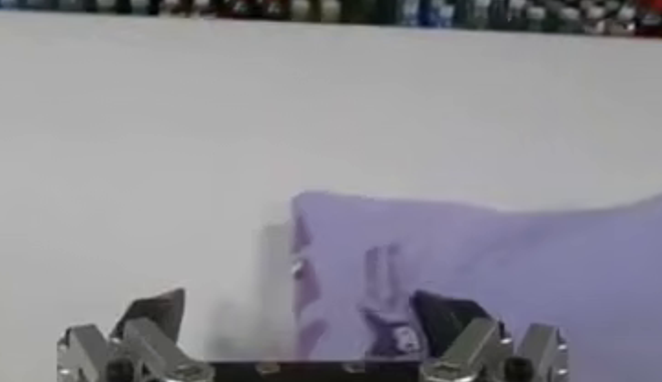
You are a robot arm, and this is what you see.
Depth estimate for the spot at column 593, row 109, please. Answer in a sentence.
From where the picture was taken, the spot at column 593, row 109 is about 46.1 cm away.
How far into the scene is the spot at column 57, row 155, counting from the camera? Answer in a sentence.
The distance from the camera to the spot at column 57, row 155 is 33.5 cm.
Depth-wise, the spot at column 595, row 149 or the spot at column 501, row 283: which comes first? Answer in a sentence.
In the comparison between the spot at column 595, row 149 and the spot at column 501, row 283, the closer to the camera is the spot at column 501, row 283.
